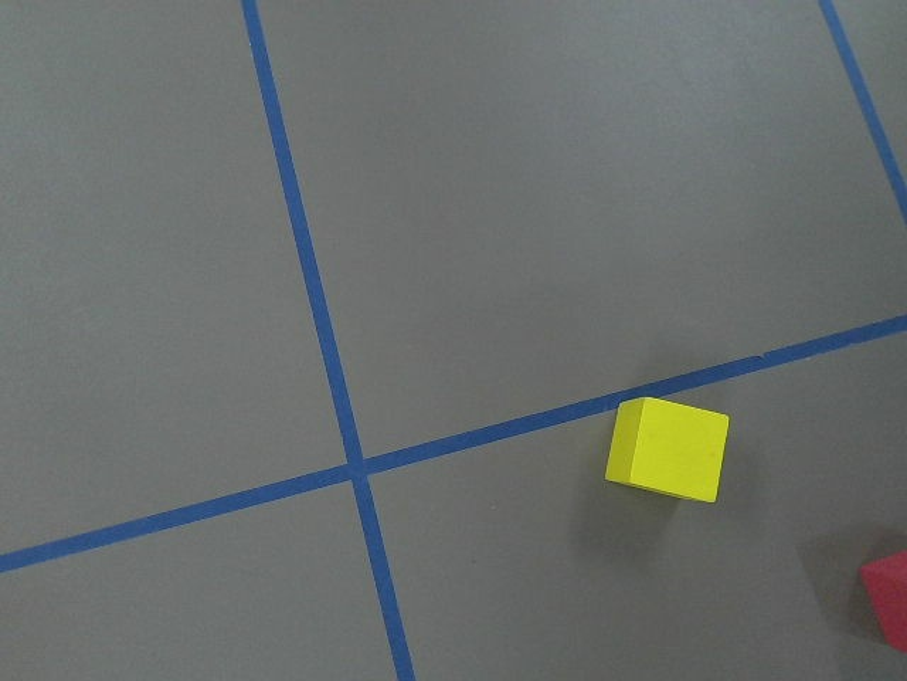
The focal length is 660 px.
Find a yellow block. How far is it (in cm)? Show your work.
Pixel: (668, 450)
Opposite edges: (613, 437), (722, 459)
Span in the image = √((722 − 613)² + (459 − 437)²) = 111 px
Real span ≈ 6.3 cm
Depth = focal length × real span ÷ span in the image = 660 × 6.3 ÷ 111 = 37.5 cm
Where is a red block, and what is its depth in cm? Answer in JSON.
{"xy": [886, 595], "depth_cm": 38.9}
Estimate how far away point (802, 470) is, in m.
0.41
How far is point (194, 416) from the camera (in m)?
0.41
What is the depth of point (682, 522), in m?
0.41
